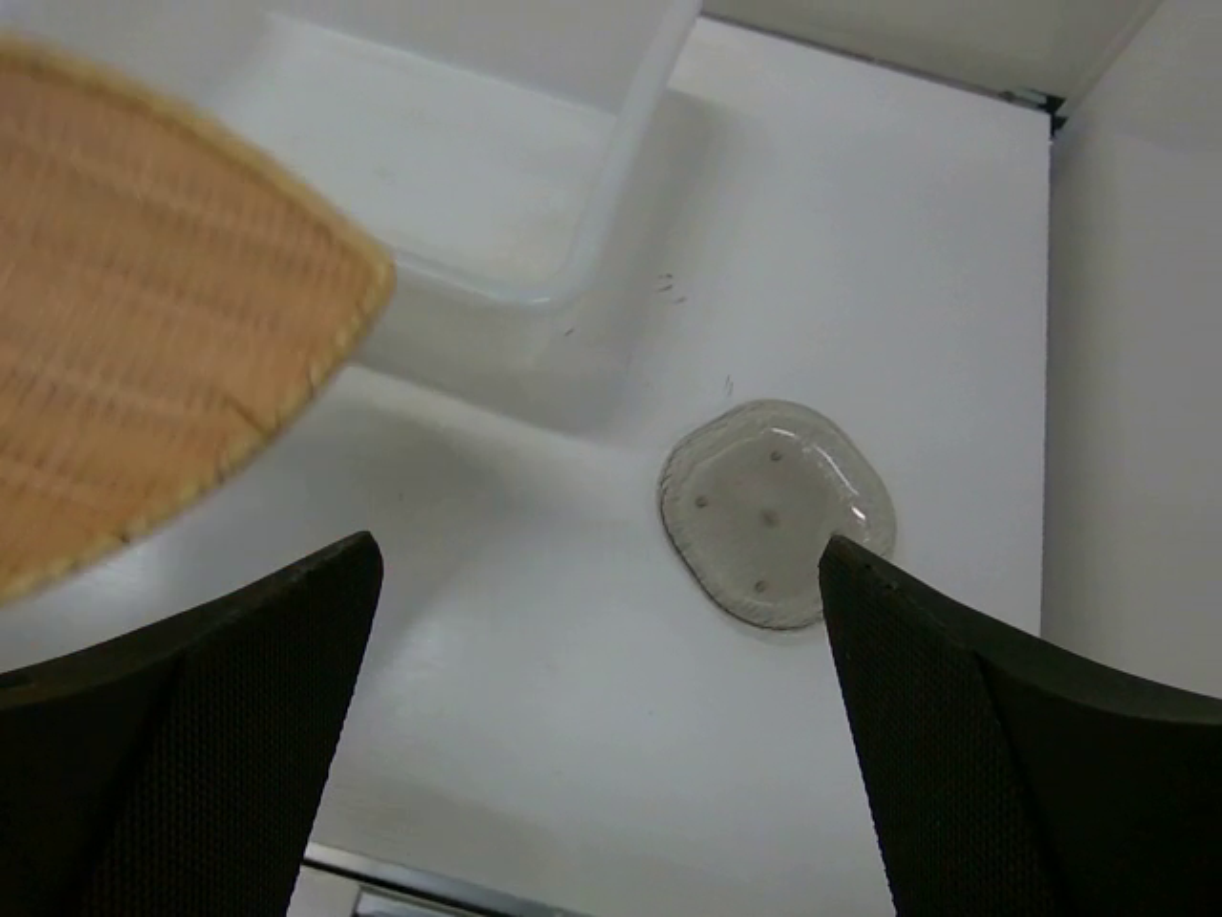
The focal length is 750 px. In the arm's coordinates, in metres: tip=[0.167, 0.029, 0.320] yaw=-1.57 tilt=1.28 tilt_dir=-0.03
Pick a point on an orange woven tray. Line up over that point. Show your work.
Orange woven tray: at (188, 291)
Going straight down, the gripper lands at: (570, 695)
Error right in the picture ~ -0.158 m
Error up in the picture ~ 0.130 m
Picture right, in the arm's axes = (cos(yaw), sin(yaw)) = (cos(-1.57), sin(-1.57)) = (0.001, -1.000)
Picture up, in the arm's axes = (-sin(yaw), cos(yaw)) = (1.000, 0.001)
Move = error right * picture right + error up * picture up = -0.158 * (0.001, -1.000) + 0.130 * (1.000, 0.001) = (0.130, 0.158) m
Target = tip + move = (0.167, 0.029) + (0.130, 0.158) = (0.297, 0.187) m
Distance to move = sqrt(0.130**2 + 0.158**2) = 0.205 m
Lined up before moving (within 0.02 m)? 0.205 >= 0.02, so no
